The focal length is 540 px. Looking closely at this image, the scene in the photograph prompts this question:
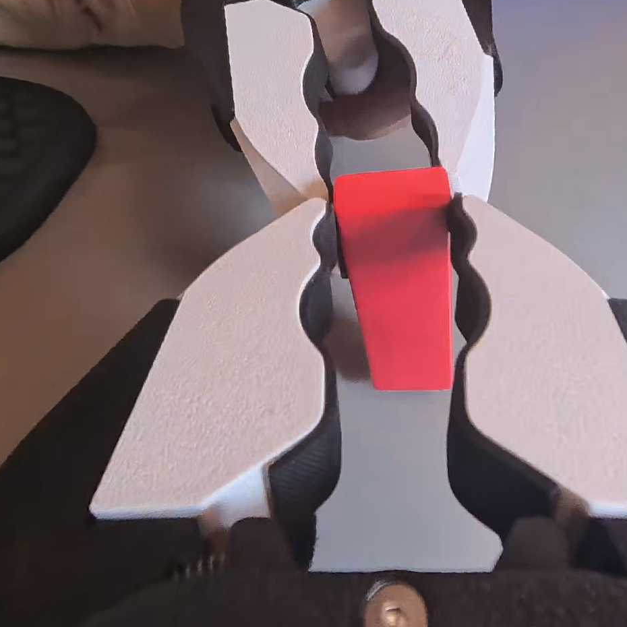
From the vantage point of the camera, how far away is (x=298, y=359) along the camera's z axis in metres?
0.09

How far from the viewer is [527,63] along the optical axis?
0.28 meters

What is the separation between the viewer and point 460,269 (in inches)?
3.92

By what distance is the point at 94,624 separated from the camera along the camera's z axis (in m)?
0.06

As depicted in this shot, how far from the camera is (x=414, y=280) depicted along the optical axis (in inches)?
5.79
